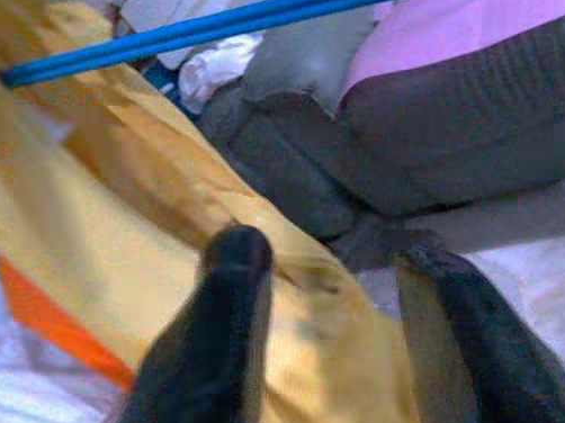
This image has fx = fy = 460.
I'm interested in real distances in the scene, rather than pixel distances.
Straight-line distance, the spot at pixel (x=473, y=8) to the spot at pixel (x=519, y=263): 46.1 cm.
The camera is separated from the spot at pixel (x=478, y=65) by 66.7 cm.
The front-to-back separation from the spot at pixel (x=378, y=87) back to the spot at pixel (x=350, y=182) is 26.5 cm.
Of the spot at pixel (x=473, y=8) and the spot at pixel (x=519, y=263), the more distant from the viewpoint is the spot at pixel (x=519, y=263).
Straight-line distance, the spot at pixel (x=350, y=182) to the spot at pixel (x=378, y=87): 30.1 cm.
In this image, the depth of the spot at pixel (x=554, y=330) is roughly 73.0 cm.
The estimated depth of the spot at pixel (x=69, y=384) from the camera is 67.1 cm.
